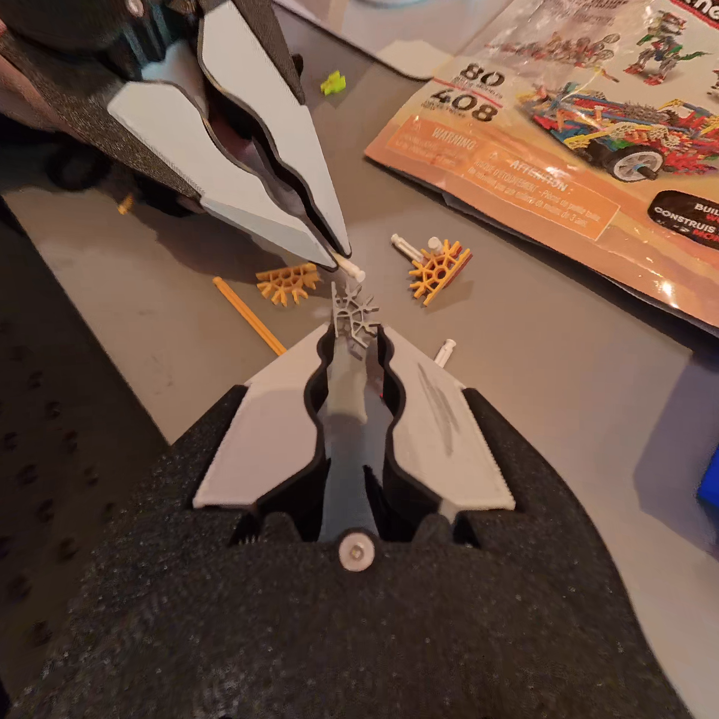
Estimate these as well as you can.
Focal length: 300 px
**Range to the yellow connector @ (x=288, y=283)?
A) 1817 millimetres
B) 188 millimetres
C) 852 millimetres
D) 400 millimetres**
B

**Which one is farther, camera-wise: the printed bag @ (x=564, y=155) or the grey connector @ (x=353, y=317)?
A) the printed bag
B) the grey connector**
A

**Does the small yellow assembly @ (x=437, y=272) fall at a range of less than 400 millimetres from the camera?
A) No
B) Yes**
B

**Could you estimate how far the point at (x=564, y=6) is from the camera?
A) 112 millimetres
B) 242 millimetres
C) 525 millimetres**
B

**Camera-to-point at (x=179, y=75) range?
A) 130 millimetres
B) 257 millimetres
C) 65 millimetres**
A

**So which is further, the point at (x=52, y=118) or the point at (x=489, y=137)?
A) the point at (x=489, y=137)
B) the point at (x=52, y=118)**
A

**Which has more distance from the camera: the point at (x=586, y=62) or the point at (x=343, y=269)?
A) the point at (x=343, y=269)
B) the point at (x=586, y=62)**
B

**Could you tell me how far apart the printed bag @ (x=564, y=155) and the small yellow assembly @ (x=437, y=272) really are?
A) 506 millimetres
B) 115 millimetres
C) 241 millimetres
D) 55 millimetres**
B

